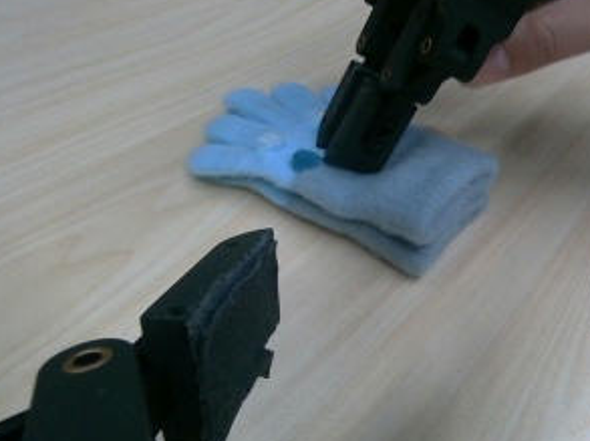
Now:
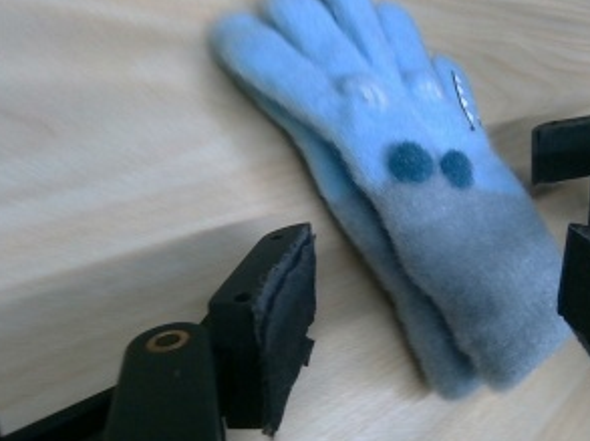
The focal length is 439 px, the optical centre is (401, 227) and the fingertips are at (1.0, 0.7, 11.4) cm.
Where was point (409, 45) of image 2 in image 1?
[299, 98]
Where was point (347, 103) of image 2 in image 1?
[256, 152]
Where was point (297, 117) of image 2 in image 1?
[237, 176]
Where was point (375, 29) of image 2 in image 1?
[269, 105]
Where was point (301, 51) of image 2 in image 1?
[227, 143]
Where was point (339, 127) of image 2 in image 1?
[258, 166]
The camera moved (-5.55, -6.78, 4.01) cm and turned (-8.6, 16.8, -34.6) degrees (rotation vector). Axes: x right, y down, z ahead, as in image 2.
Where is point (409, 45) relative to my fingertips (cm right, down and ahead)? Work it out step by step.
In image 1: (299, 98)
Lens distortion: small
Without the rotation = (299, 98) rotated by (8.6, -16.8, 34.6) degrees = (279, -73)
Shift in x = 279 − 409 = -130 px
Pixels from centre = 279 − 401 = -122 px
Depth = (focal length × move right − pixels from centre × move ahead) ÷ shift = (439 × (-5.55) − (-122) × 4.01) ÷ (-130) = (-2436.45 − (-489.22)) ÷ (-130) = -1947.23 ÷ (-130) = 15.0 cm
Right of the camera = (x − centre x) × depth ÷ focal length = (409 − 401) × 15.0 ÷ 439 = 0.3 cm
Down from the camera = (y − centre y) × depth ÷ focal length = (45 − 227) × 15.0 ÷ 439 = -6.2 cm
From the fingertips = (right, down, depth) − fingertips = (0.3, -6.2, 15.0) − (1.0, 0.7, 11.4) = (-0.7, -6.9, 3.6) cm
Between the fingers? no
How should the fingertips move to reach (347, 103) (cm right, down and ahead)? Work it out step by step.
In image 1: (256, 152)
Lens distortion: small
Without the rotation = (256, 152) rotated by (8.6, -16.8, 34.6) degrees = (198, -57)
Shift in y = -57 − 103 = -160 px
Pixels from centre = -57 − 227 = -284 px
Depth = (focal length × move down − pixels from centre × move ahead) ÷ shift = (439 × (-6.78) − (-284) × 4.01) ÷ (-160) = (-2976.42 − (-1138.84)) ÷ (-160) = -1837.58 ÷ (-160) = 11.5 cm
Right of the camera = (x − centre x) × depth ÷ focal length = (347 − 401) × 11.5 ÷ 439 = -1.4 cm
Down from the camera = (y − centre y) × depth ÷ focal length = (103 − 227) × 11.5 ÷ 439 = -3.2 cm
From the fingertips = (right, down, depth) − fingertips = (-1.4, -3.2, 11.5) − (1.0, 0.7, 11.4) = (-2.4, -3.9, 0.1) cm
Between the fingers? no
